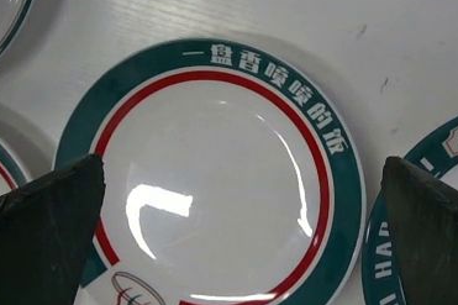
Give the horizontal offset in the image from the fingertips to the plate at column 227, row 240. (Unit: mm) 14 mm left
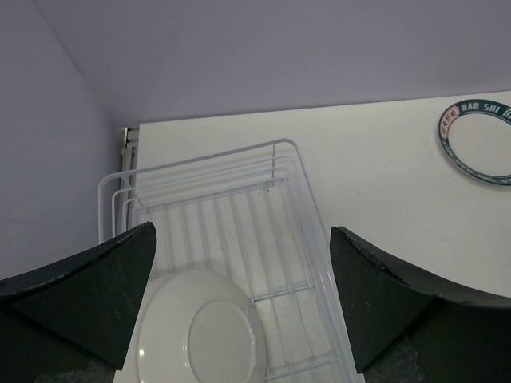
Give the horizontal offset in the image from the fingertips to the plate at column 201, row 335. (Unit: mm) 52 mm left
